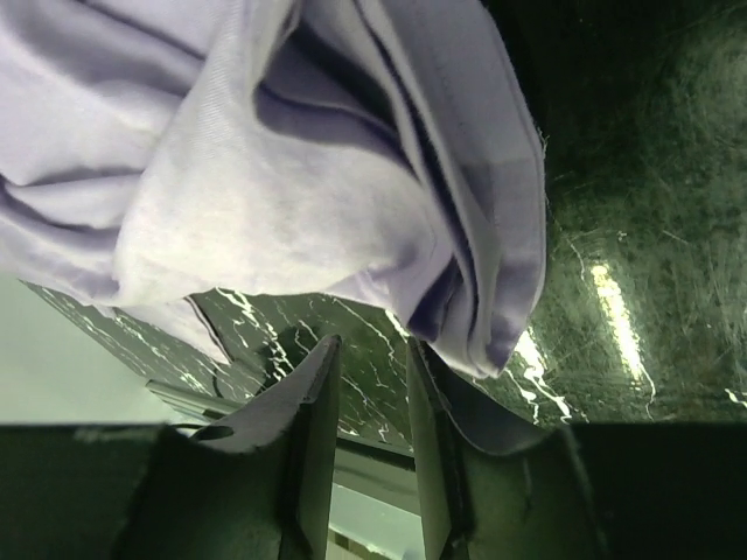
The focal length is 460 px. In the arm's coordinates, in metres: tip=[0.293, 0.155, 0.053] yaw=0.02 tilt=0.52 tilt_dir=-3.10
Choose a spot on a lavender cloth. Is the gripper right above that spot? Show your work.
Lavender cloth: pixel (184, 154)
Going straight down, the gripper lands at: (399, 304)
Offset right in the picture ≈ -0.074 m
Offset up in the picture ≈ 0.042 m
Picture right, in the arm's axes = (cos(yaw), sin(yaw)) = (cos(0.02), sin(0.02)) = (1.000, 0.020)
Picture up, in the arm's axes = (-sin(yaw), cos(yaw)) = (-0.020, 1.000)
Move = offset right * picture right + offset up * picture up = -0.074 * (1.000, 0.020) + 0.042 * (-0.020, 1.000) = (-0.075, 0.041) m
New position = tip + move = (0.293, 0.155) + (-0.075, 0.041) = (0.218, 0.196) m
Length of the move = sqrt((-0.075)^2 + 0.041^2) = 0.085 m
Lined up (within 0.02 m)? 0.085 >= 0.02, so no
